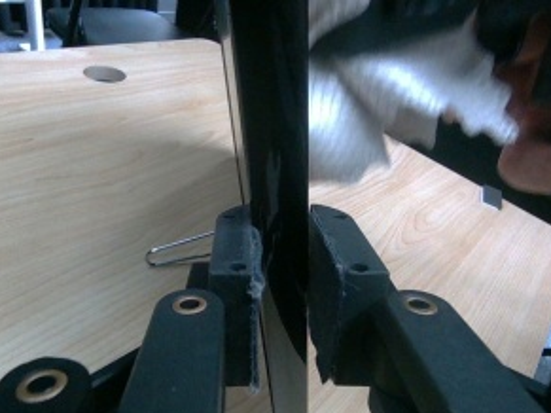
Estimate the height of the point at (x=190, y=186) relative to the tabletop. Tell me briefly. Its height is 0.0cm.
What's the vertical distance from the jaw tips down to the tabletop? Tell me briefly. The drop is 13.3cm.
